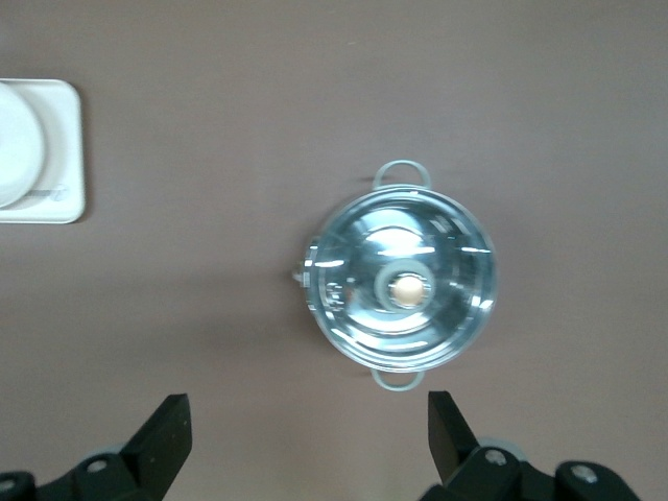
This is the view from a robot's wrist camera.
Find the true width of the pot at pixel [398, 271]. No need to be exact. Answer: Width-wise, the pot at pixel [398, 271] comes in at 25cm.
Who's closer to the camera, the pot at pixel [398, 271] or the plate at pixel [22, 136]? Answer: From the camera's viewpoint, the closer of the pot at pixel [398, 271] and the plate at pixel [22, 136] is the pot.
